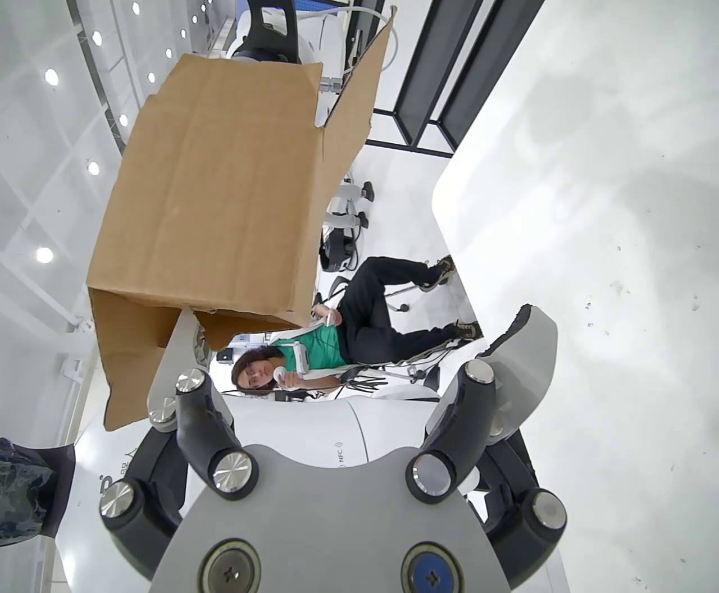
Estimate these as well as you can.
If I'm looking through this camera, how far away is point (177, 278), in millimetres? 99
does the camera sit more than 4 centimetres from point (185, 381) Yep.
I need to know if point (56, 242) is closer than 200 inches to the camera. Yep.
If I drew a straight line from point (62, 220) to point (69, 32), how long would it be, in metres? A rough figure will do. 2.28
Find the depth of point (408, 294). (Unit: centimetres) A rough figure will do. 189
